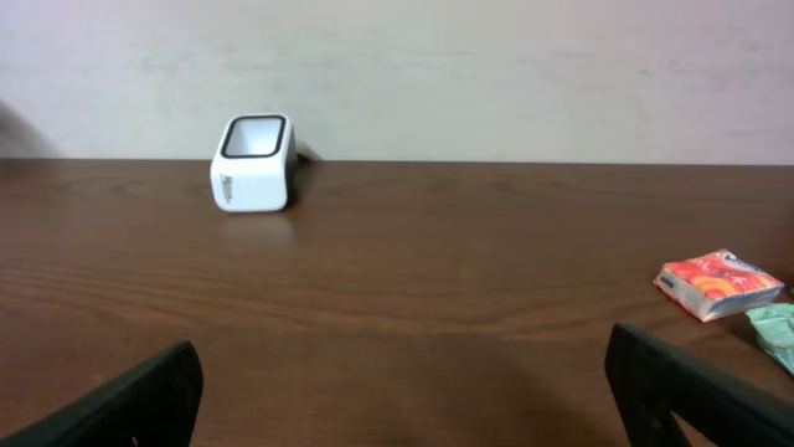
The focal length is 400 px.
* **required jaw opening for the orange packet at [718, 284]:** 7.8 centimetres.
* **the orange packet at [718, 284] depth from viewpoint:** 31.7 centimetres.
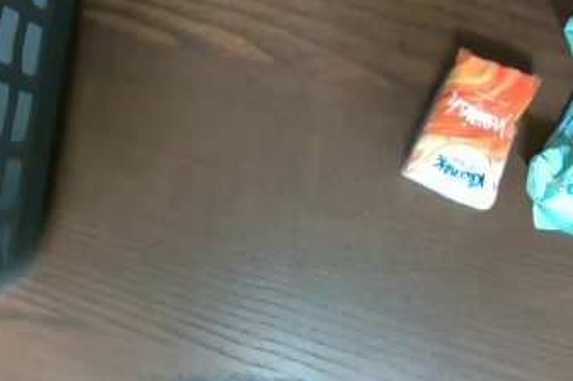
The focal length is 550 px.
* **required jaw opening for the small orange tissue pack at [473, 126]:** 4.6 centimetres.
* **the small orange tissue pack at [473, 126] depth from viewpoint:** 28.5 centimetres.
